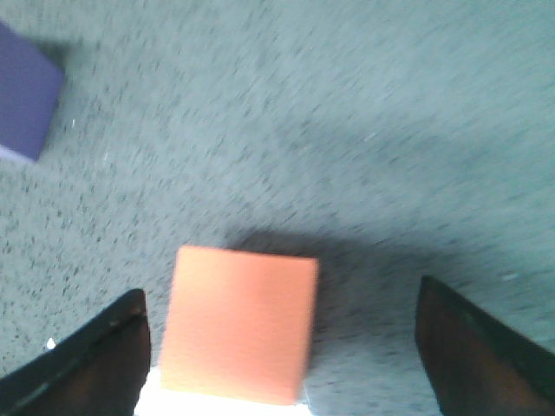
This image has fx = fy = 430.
required lateral move for the orange cube at (239,322): left
required lateral move for the purple cube at (31,80): left
Vertical direction from the gripper's centerline to the orange cube at (239,322) in wrist view: down
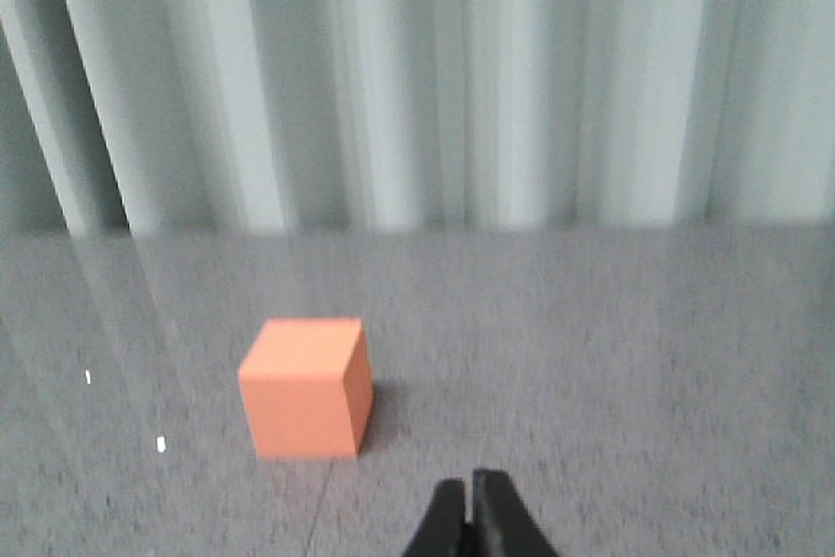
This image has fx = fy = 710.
required lateral move for the orange cube: left
